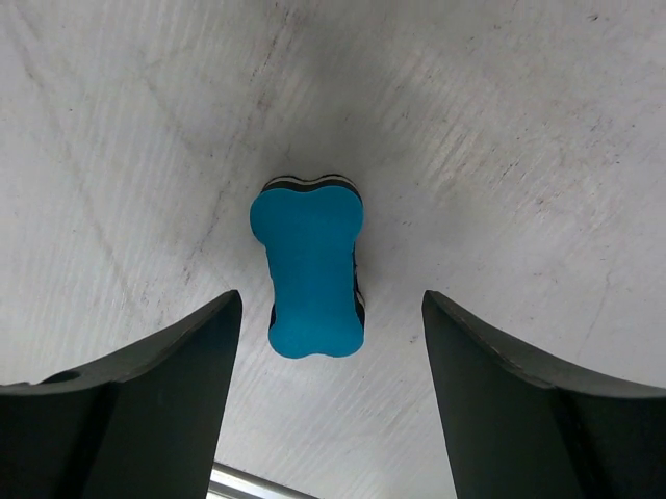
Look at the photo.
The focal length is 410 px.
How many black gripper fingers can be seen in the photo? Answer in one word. Two
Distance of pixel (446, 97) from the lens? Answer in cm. 14.4
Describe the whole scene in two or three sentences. A blue, bone-shaped object with dark layers underneath lies on a pale, scuffed surface. Black gripper fingers reach in from the lower left and lower right, on either side of the view. A bit of a shiny strip shows at the bottom edge.
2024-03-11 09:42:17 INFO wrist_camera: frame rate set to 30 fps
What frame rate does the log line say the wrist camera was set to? The wrist camera was set to 30 fps.
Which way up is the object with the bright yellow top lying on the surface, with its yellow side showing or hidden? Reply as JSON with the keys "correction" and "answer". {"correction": "The top of the object is blue, not yellow.", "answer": "The blue side is showing."}
